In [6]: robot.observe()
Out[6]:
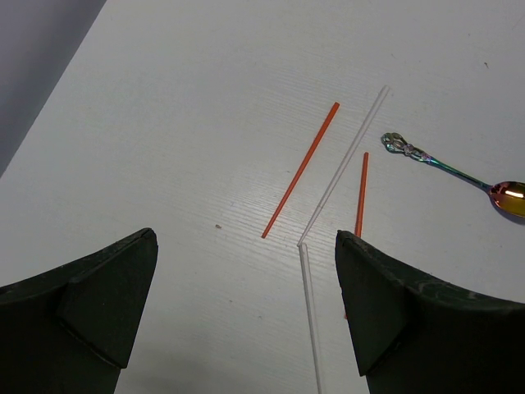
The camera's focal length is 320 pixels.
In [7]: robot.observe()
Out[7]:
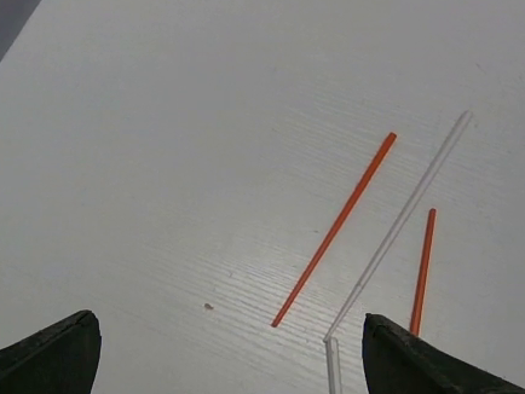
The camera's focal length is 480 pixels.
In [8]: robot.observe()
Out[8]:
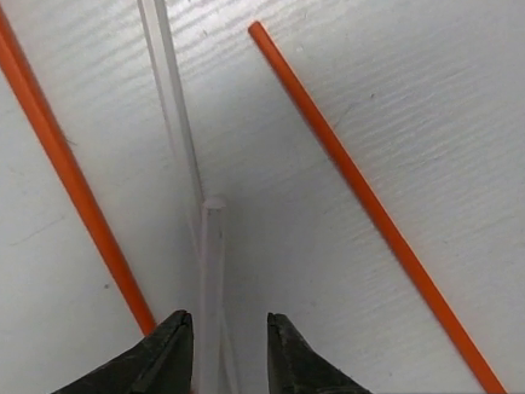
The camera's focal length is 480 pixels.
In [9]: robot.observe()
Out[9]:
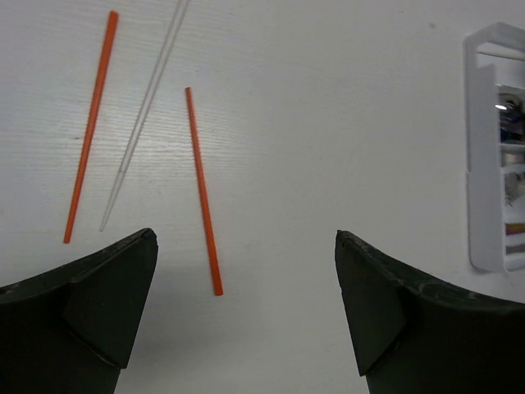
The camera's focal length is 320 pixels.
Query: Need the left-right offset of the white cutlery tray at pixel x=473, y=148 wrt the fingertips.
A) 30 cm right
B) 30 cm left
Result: A
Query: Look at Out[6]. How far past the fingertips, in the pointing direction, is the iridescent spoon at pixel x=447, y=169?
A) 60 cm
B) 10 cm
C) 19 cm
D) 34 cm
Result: C
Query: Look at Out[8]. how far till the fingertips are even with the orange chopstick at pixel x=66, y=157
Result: 4 cm
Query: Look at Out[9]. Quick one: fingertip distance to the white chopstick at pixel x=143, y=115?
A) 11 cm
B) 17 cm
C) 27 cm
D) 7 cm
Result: B
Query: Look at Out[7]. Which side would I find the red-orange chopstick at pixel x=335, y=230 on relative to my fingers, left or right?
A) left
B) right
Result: B
